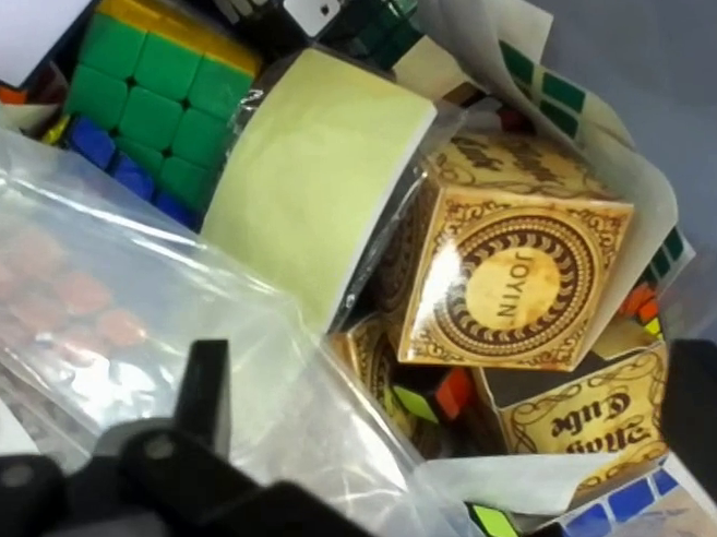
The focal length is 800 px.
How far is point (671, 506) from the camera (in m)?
0.318
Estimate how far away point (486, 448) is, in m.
0.268
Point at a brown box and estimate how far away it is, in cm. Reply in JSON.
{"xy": [508, 239], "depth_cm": 22.2}
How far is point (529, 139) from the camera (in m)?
0.265
